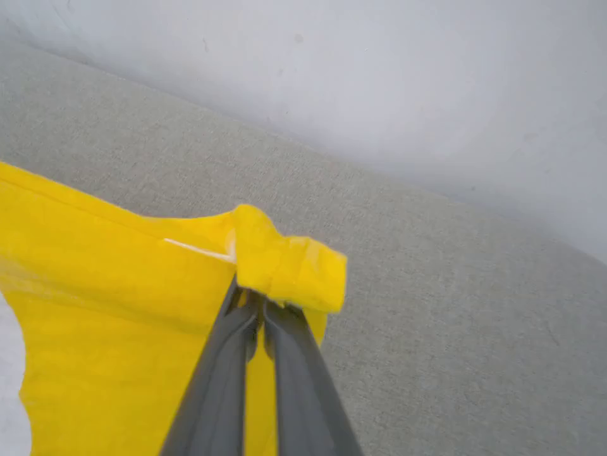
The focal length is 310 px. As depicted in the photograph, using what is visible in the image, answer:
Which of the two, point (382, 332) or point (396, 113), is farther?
point (396, 113)

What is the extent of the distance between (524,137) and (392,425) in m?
0.308

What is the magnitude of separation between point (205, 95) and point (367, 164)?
0.244 m

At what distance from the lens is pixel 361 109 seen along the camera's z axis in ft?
1.255

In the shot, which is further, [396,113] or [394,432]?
[396,113]

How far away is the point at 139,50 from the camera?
424 millimetres

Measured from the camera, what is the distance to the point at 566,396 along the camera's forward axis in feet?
0.798

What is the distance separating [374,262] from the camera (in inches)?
11.33

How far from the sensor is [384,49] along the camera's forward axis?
1.082 feet

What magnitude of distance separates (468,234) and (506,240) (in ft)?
0.119

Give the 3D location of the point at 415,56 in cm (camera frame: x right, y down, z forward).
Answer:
(10.6, -16.4, 32.6)

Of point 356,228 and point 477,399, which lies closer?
point 477,399

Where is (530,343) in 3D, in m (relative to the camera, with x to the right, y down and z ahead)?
(0.182, 0.093, 0.263)

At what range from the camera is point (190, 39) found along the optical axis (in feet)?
1.273

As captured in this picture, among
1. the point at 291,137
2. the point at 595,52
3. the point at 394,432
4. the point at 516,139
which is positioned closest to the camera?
the point at 394,432

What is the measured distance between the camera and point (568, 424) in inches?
9.14

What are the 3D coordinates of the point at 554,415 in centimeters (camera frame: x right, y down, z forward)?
(18.4, 13.7, 23.4)

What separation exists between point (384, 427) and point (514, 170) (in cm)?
31.1

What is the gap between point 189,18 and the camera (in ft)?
1.207

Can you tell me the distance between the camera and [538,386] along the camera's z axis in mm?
244

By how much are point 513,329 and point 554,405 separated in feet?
0.195

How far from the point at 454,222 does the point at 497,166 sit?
0.104 meters

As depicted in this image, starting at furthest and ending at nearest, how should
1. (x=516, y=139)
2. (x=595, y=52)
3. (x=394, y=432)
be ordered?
(x=516, y=139), (x=595, y=52), (x=394, y=432)
